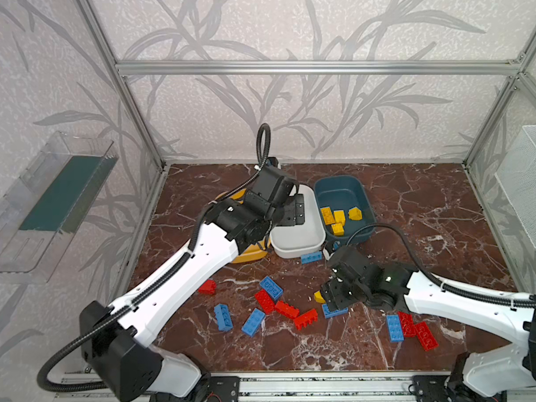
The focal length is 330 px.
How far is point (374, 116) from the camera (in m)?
1.128
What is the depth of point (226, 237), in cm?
49.2
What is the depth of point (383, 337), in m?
0.833
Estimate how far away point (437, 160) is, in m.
1.271
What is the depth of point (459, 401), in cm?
66.3
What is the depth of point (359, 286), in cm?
61.5
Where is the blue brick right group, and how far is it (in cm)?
(394, 326), 83.9 cm
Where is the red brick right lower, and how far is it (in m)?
(427, 339), 0.813 m
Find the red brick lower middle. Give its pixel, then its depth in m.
(305, 320), 0.839 m
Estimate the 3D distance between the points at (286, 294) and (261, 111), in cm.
60.1
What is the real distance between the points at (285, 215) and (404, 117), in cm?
66.5
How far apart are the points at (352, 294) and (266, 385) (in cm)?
32.5
